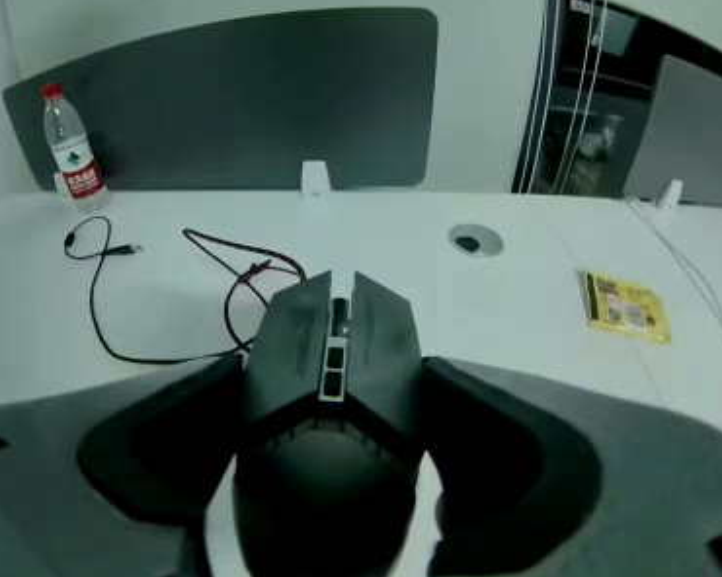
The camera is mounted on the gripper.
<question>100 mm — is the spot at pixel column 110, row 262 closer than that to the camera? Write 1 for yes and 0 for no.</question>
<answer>0</answer>
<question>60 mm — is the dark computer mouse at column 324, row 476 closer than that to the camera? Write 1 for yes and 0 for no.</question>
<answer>0</answer>
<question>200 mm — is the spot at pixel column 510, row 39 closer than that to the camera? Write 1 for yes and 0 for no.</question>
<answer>0</answer>
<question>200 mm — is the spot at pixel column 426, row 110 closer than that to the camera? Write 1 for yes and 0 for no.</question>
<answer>0</answer>
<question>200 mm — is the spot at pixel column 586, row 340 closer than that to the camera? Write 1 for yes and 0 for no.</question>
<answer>0</answer>
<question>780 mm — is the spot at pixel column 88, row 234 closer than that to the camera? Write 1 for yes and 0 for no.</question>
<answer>1</answer>
